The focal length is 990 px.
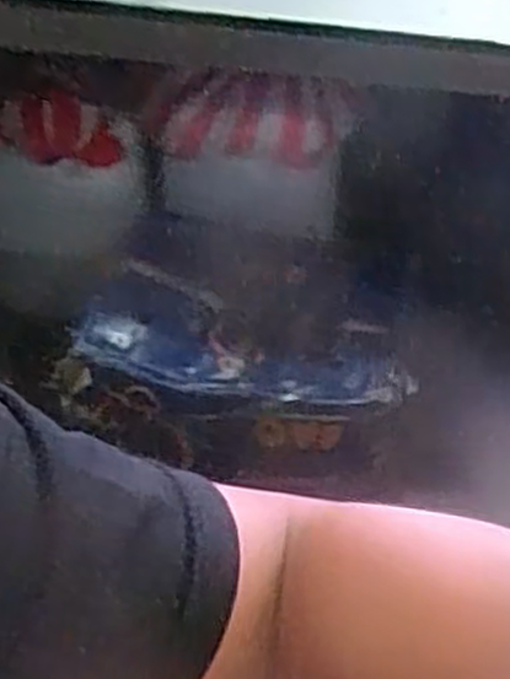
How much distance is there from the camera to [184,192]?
1674 millimetres

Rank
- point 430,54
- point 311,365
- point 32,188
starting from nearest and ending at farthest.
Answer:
1. point 430,54
2. point 311,365
3. point 32,188

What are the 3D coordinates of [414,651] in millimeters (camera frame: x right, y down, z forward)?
(52, 102, 312)

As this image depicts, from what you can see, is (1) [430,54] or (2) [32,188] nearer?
(1) [430,54]

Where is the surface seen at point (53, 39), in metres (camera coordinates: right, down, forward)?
(-0.224, -0.337, 1.183)

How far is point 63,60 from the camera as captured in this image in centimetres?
121.3

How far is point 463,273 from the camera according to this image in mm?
1485

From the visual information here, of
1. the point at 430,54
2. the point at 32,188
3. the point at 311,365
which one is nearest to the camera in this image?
the point at 430,54

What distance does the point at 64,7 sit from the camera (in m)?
1.14

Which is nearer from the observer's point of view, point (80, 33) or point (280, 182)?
point (80, 33)

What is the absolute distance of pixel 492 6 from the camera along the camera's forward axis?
1148 millimetres

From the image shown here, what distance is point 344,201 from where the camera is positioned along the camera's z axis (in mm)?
1589

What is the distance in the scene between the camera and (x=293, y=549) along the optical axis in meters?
0.34

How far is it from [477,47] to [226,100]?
46.4 centimetres

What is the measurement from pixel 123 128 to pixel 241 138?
19.6 cm

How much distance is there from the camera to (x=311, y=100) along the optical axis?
143.0 cm

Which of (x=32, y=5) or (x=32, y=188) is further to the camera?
(x=32, y=188)

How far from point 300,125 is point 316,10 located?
366mm

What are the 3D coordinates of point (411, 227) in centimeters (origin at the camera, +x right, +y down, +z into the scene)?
(24.5, -17.3, 153.8)

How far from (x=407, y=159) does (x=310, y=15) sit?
1.298 feet

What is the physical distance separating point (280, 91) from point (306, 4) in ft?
0.99

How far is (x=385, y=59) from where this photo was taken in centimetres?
112.4

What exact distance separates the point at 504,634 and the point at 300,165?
1.31 meters
